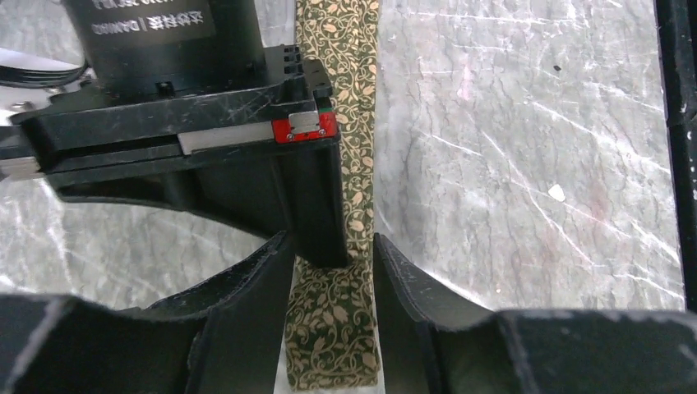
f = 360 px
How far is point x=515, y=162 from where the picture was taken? roughly 8.3 inches
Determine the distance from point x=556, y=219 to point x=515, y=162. roughly 1.6 inches
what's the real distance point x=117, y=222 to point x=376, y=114 roughly 6.2 inches
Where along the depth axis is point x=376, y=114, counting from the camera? roughly 8.4 inches
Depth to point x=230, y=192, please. roughly 5.7 inches
